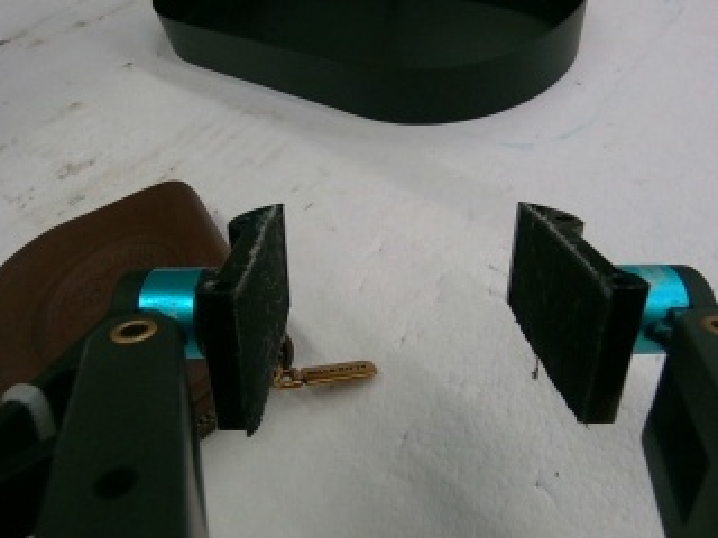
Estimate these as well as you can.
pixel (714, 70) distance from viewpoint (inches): 8.9
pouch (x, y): (77, 279)
